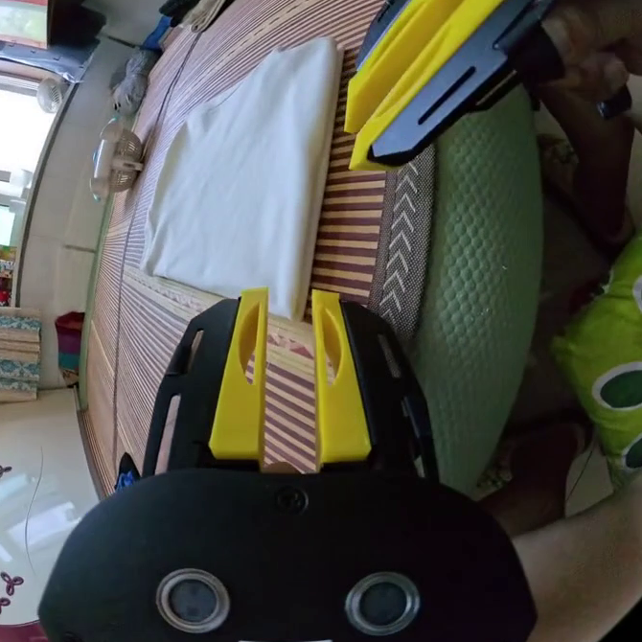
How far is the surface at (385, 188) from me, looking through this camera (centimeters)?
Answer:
18
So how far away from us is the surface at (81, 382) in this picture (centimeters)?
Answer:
118
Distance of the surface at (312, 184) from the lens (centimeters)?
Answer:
20
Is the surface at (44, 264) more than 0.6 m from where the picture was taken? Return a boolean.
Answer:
true
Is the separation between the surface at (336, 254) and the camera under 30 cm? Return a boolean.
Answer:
true
